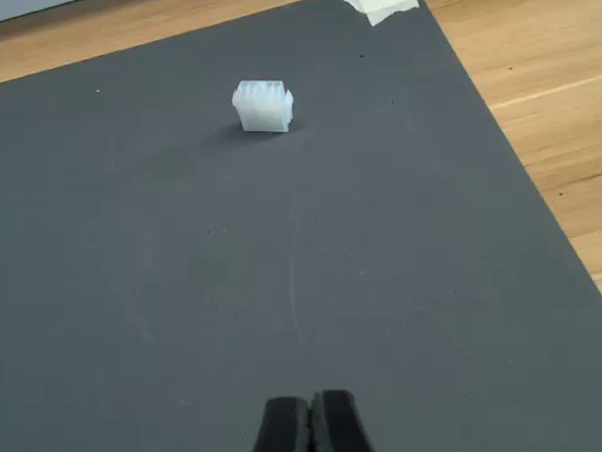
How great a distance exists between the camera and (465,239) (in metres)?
0.317

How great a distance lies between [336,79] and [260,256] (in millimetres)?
121

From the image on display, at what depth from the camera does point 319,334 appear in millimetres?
299

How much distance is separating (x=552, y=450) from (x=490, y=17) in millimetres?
246

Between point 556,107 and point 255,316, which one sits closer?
point 255,316

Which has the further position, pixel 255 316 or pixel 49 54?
pixel 49 54

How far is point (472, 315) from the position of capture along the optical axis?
0.962 feet

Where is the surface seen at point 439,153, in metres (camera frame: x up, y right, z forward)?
(0.034, 0.065, 0.352)

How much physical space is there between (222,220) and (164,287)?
4.3cm

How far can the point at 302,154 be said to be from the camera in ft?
1.200

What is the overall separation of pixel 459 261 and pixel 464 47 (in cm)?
14.2

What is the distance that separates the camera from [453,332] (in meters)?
0.290

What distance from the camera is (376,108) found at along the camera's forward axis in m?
0.378

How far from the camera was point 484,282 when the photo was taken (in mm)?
302

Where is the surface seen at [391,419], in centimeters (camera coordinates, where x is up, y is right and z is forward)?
(-7.1, 3.3, 27.0)

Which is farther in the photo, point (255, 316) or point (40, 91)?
point (40, 91)

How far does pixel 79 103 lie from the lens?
1.379 ft

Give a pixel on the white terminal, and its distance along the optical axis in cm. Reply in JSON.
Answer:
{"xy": [265, 106], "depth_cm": 36.9}
